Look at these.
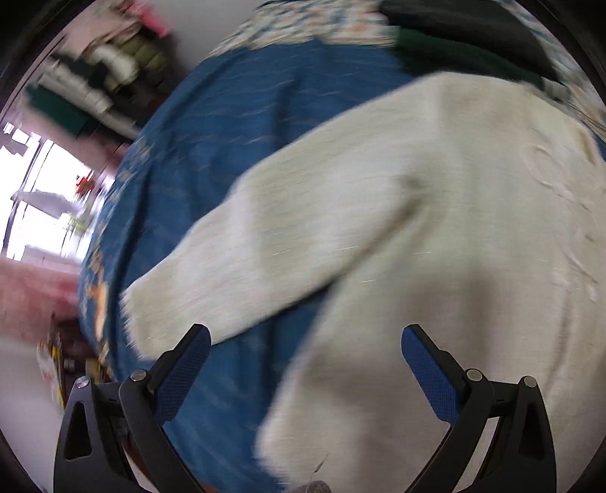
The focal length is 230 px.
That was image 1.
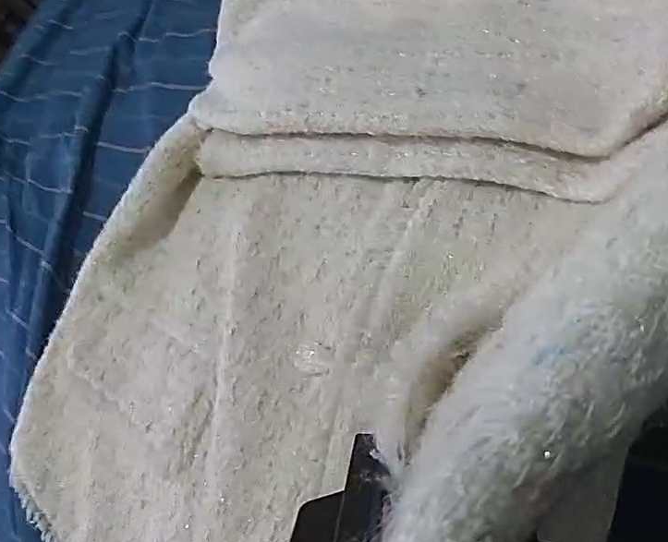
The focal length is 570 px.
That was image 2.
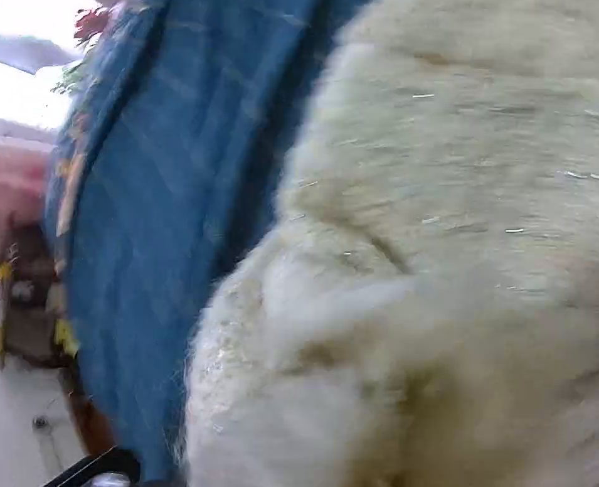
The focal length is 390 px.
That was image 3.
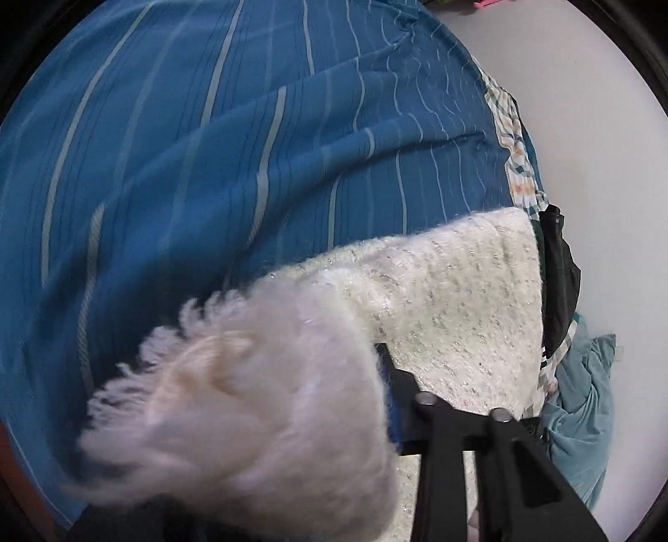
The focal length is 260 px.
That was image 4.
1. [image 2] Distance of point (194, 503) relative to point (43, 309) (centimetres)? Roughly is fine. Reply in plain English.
Just about 22 centimetres.
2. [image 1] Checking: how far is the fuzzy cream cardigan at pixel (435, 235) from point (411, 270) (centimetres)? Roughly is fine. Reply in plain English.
Looks like 3 centimetres.
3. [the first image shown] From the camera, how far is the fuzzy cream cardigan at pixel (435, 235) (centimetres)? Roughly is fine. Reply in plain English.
About 15 centimetres.
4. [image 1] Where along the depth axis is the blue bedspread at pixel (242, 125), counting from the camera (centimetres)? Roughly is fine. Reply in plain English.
Around 28 centimetres.
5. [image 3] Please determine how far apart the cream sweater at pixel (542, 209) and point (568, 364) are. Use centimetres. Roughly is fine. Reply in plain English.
The distance is about 4 centimetres.
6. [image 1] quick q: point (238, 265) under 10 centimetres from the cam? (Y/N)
N
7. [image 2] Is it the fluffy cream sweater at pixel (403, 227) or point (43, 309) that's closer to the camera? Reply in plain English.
The fluffy cream sweater at pixel (403, 227) is the nearer one.
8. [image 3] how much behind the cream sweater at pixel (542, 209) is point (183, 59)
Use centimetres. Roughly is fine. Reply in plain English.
Point (183, 59) is farther by 17 centimetres.
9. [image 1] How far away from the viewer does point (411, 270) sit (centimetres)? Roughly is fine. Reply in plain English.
About 15 centimetres from the camera.
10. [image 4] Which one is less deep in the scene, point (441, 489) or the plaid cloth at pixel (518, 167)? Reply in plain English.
Point (441, 489) is closest.
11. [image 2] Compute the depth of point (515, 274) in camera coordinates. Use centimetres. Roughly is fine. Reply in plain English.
19 centimetres.
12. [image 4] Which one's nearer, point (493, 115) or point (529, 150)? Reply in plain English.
Point (493, 115), by the look of it.
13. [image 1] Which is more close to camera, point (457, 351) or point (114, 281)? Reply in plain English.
That's point (457, 351).
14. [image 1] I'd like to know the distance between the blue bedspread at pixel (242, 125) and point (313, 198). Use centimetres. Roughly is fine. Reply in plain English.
approx 19 centimetres
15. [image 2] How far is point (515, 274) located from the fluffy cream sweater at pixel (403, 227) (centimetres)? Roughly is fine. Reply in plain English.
~5 centimetres
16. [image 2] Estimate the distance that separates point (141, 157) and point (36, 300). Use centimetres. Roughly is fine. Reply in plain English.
I get 13 centimetres.
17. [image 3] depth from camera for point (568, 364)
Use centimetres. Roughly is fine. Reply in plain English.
Somewhere near 7 centimetres.
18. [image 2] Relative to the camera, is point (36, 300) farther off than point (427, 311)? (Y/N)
Y
